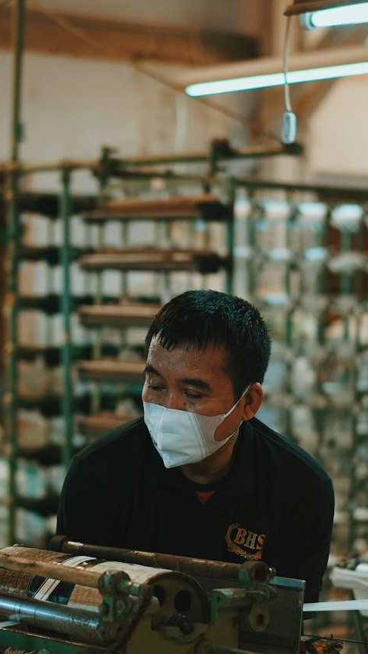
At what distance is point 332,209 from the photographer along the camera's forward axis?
538 centimetres

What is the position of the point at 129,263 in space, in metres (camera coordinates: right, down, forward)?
(-0.18, -0.21, 4.79)

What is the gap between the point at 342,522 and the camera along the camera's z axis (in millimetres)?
5924

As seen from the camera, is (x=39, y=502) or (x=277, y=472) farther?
(x=39, y=502)

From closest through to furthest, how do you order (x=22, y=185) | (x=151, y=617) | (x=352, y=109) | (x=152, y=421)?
(x=151, y=617)
(x=152, y=421)
(x=22, y=185)
(x=352, y=109)

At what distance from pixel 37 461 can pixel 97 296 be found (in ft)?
2.08

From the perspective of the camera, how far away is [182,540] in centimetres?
212

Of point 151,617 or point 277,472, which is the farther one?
point 277,472

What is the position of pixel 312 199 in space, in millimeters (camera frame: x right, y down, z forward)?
(716, -710, 7929)

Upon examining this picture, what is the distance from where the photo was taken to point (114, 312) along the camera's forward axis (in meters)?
4.76

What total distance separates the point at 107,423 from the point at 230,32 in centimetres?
366

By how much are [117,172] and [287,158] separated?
2.86m

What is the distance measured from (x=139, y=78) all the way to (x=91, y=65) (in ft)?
0.94

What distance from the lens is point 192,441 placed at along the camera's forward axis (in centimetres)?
208

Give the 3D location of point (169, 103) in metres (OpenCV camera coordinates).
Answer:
(-0.08, -1.19, 7.62)

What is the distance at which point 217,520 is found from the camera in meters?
2.13

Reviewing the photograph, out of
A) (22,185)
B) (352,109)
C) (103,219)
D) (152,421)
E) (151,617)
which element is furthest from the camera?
(352,109)

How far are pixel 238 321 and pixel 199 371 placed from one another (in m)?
0.10

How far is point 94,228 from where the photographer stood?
7192 millimetres

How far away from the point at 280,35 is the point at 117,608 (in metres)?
6.55

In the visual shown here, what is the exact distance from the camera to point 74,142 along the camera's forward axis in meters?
7.25

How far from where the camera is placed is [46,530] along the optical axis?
5357mm

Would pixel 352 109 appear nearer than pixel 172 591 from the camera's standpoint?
No
